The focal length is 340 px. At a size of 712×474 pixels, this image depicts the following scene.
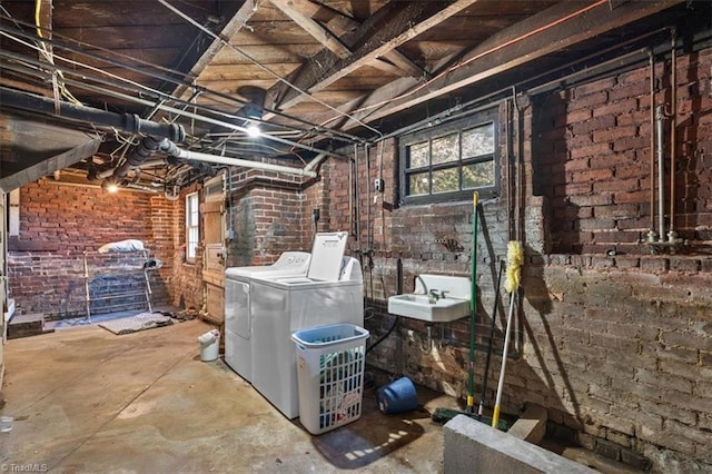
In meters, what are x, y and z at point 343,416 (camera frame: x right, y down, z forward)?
(-0.09, 1.27, 2.38)

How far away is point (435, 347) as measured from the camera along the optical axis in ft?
9.38

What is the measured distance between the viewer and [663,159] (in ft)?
6.20

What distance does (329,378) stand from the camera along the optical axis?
230 cm

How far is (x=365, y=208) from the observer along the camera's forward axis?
3.52m

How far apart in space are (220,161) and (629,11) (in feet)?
10.6

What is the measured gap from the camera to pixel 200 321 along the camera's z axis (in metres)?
5.35

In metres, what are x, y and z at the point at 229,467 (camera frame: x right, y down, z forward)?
(-0.73, 1.33, 1.93)

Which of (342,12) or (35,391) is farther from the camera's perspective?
(35,391)

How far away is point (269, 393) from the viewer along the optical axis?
271 centimetres

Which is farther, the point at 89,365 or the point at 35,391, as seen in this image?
the point at 89,365

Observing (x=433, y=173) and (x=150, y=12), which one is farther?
(x=433, y=173)

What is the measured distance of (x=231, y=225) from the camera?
449cm

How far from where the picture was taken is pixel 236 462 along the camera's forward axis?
6.50 feet

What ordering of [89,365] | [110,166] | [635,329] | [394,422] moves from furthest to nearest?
[110,166], [89,365], [394,422], [635,329]

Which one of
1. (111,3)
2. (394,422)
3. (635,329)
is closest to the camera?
(111,3)

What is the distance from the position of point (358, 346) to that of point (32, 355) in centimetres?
396

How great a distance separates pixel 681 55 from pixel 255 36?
2373 millimetres

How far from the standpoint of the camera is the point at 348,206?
369 centimetres

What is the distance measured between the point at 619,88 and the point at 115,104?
12.2 feet

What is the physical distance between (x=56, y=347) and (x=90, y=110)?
339 cm

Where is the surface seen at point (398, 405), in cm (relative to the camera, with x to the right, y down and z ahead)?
(32, 126, 252)

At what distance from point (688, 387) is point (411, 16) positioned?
241 cm
